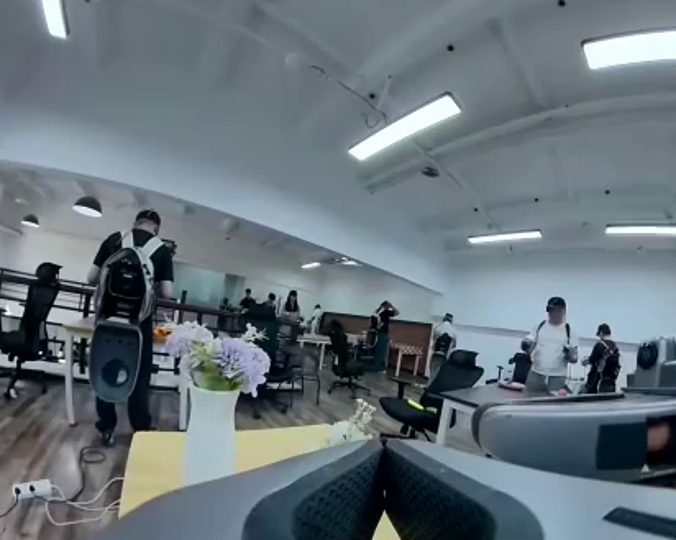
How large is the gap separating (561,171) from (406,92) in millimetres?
2459

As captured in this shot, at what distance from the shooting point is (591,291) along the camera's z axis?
10.909 feet

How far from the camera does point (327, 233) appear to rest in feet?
13.518

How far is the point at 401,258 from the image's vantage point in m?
5.042

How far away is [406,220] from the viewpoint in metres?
5.223

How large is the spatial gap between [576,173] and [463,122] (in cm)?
184.6

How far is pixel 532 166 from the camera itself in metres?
2.930

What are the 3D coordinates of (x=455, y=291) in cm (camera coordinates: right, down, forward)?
(278.2, 44.9, 550.7)

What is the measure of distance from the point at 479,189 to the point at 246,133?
12.119 ft

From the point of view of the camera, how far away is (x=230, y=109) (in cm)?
327.5

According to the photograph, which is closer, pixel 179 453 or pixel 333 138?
pixel 179 453

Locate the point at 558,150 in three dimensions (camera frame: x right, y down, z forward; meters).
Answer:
(2.790, -1.754, 2.464)

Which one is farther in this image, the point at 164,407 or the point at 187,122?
the point at 187,122

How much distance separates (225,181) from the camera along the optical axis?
3291 millimetres

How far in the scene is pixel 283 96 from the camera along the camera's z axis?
316.5 centimetres

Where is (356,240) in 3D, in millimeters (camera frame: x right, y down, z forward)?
(326, -529, 4460)

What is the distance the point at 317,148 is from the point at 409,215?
2.351m

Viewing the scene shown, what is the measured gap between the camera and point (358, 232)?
14.749 feet

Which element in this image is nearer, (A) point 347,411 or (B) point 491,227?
(A) point 347,411

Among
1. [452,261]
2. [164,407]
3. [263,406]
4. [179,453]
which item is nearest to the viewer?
[179,453]

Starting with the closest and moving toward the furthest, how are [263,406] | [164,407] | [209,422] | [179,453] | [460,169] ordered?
[209,422]
[179,453]
[164,407]
[263,406]
[460,169]

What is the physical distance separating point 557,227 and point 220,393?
18.449 ft

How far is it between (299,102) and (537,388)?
175.75 inches
